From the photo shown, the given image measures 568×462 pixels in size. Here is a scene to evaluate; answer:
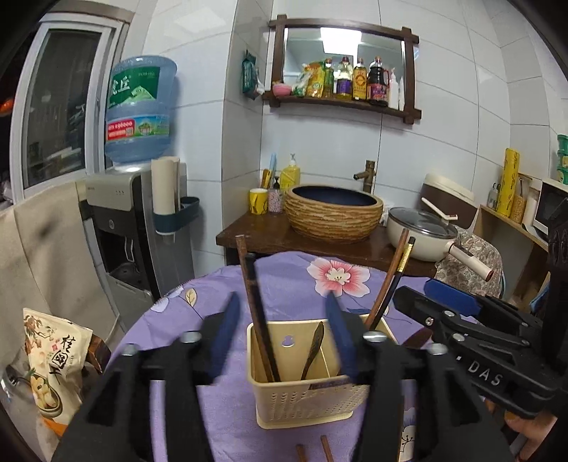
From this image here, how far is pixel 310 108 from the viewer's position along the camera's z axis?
91.6 cm

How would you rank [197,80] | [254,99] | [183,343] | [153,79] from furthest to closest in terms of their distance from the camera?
[254,99]
[197,80]
[153,79]
[183,343]

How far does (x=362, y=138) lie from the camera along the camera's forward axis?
91.7 centimetres

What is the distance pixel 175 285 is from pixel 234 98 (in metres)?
0.772

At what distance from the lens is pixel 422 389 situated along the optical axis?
5.0 cm

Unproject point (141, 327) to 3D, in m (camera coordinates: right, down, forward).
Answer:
(-0.271, 0.167, 0.324)

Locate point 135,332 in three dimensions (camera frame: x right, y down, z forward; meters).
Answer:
(-0.276, 0.174, 0.310)

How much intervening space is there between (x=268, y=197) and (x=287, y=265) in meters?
0.514

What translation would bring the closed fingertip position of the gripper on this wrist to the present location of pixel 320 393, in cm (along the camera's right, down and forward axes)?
(3.3, 10.1, 2.5)

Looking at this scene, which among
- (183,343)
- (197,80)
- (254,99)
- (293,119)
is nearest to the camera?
(183,343)

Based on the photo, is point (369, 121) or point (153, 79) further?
point (369, 121)

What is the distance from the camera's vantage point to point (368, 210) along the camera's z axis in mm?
663

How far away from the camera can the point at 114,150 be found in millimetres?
513

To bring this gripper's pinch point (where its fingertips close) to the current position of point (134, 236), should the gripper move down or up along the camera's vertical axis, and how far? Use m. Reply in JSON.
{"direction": "up", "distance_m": 0.044}

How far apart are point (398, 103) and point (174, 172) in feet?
3.110

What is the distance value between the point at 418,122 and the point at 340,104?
404mm

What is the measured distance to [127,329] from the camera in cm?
82.6

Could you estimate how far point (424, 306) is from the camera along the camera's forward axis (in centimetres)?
11.2

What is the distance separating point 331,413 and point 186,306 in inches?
12.99

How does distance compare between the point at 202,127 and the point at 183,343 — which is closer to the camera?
the point at 183,343

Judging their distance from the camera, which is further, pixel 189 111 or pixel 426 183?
pixel 426 183

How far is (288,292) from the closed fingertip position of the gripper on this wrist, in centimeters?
34.3

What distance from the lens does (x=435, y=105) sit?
0.741m

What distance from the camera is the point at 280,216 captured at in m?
0.976

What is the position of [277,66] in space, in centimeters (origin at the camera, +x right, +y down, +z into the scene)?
(-3.2, -85.3, 83.2)

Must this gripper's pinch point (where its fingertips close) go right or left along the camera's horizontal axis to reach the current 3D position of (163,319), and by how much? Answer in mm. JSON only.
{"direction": "left", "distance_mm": 232}

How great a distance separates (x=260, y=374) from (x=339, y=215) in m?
0.543
